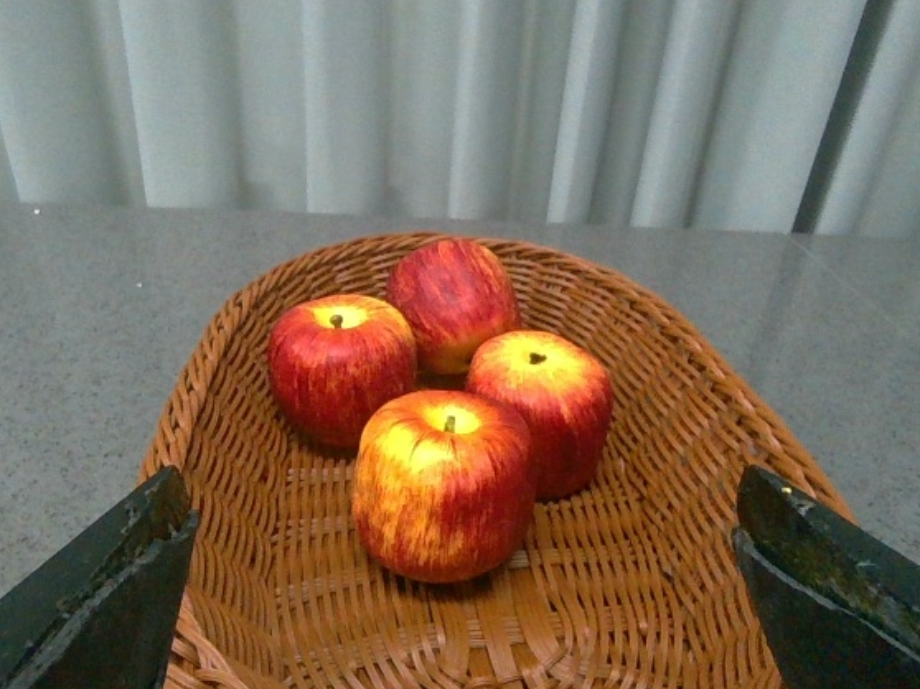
Relative to the gripper's current aim, how far over and up or down is the basket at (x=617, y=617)? Round it.
Answer:
right by 8 centimetres / down by 14 centimetres
Is the fingertip distance to the red apple at (x=343, y=356) shorter than 40 centimetres? True or false?
Answer:
true
